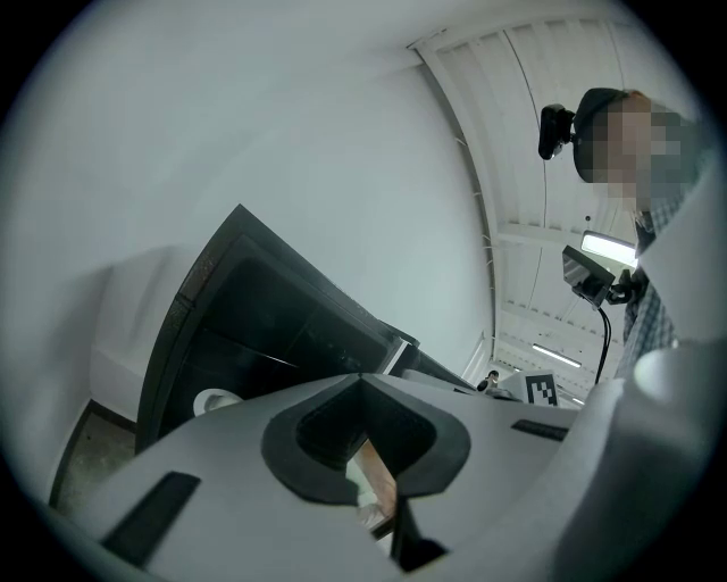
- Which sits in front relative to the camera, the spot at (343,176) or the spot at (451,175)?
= spot at (343,176)
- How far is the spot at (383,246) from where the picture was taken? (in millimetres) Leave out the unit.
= 869
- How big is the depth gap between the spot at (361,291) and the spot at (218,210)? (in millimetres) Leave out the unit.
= 437
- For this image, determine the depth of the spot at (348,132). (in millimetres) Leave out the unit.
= 595
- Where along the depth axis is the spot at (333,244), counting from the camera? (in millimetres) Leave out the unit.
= 704
